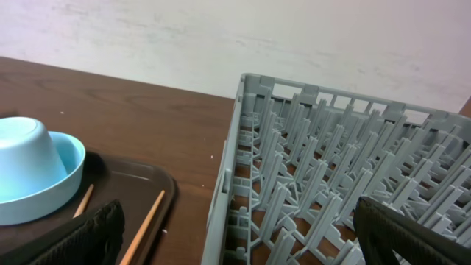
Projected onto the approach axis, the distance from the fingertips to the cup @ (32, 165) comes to thirteen centimetres.
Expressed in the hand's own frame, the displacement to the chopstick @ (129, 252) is ten centimetres left, thirteen centimetres down and nine centimetres forward.
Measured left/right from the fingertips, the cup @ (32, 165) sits twenty centimetres left.
